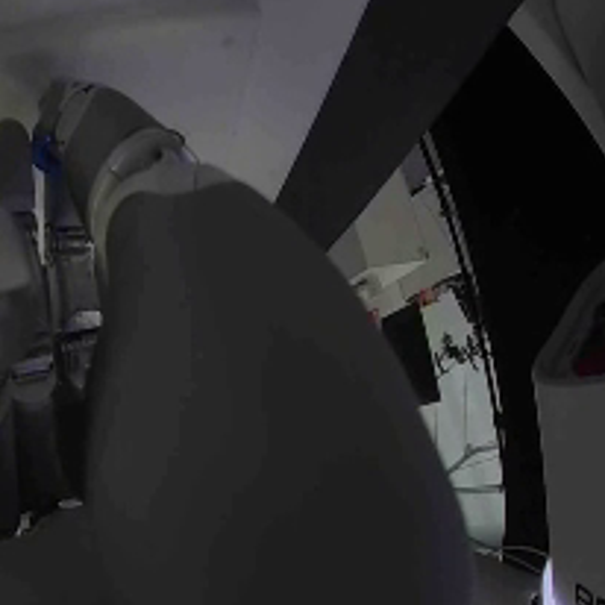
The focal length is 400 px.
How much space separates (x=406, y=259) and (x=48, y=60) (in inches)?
67.63

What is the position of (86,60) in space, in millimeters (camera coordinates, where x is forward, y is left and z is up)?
(100, 63, 61)

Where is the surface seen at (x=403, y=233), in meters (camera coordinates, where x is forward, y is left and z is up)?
(1.775, -0.454, 0.232)

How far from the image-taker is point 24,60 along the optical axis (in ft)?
0.29

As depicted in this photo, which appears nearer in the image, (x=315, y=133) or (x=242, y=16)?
(x=242, y=16)

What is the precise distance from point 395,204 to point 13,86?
5.893 ft

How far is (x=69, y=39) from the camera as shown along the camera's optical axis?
9.1cm

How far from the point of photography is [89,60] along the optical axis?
0.10 metres

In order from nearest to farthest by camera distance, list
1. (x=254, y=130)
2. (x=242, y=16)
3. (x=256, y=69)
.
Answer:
(x=242, y=16) → (x=256, y=69) → (x=254, y=130)

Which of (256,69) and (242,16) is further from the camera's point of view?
(256,69)

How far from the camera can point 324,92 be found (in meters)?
0.17

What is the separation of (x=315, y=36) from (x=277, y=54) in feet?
0.05

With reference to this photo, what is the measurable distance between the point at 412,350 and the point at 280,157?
152.6 centimetres

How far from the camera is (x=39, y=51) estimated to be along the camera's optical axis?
9.0cm

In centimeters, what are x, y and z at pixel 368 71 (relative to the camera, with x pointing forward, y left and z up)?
(17.5, -3.5, 8.2)

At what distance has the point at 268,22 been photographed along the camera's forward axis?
124 millimetres

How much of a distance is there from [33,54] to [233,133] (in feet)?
0.31

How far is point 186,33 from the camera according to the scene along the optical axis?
10.9 centimetres

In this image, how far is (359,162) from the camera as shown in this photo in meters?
0.26

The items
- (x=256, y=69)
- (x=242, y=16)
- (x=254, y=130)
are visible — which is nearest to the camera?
(x=242, y=16)

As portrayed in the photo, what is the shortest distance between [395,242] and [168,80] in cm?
163.5

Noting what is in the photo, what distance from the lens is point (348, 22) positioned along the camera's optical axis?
14.0 cm
